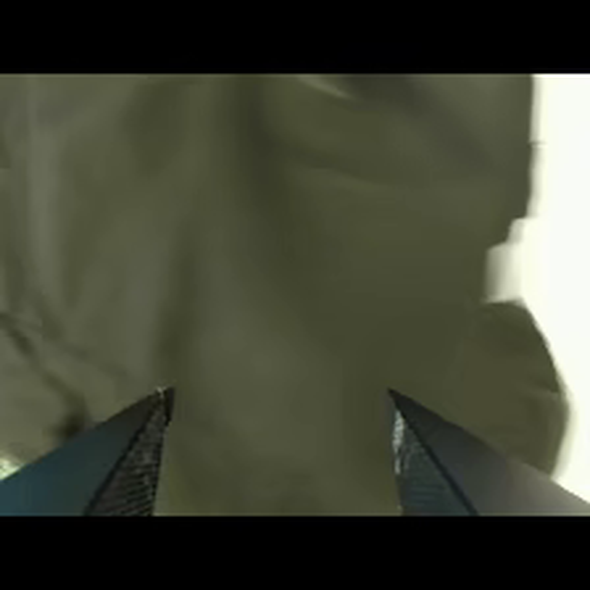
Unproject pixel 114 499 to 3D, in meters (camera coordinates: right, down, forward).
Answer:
(-0.029, 0.036, 0.125)

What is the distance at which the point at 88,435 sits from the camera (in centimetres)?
13.1

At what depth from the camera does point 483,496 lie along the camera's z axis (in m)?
0.11

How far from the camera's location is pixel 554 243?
0.27 m

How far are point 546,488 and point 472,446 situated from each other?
2.0 centimetres

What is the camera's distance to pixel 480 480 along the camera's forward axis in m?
0.11

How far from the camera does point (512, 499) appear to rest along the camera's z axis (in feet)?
0.35

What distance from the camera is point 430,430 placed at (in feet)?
0.45

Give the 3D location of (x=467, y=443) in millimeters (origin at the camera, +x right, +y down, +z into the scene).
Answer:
(45, 25, 130)

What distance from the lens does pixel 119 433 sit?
0.438 feet

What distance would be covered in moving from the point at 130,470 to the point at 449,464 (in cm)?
6.8

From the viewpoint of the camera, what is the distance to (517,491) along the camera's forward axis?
0.355ft

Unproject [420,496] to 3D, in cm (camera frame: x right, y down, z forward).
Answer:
(3.8, 4.0, 14.2)

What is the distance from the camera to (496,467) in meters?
0.12
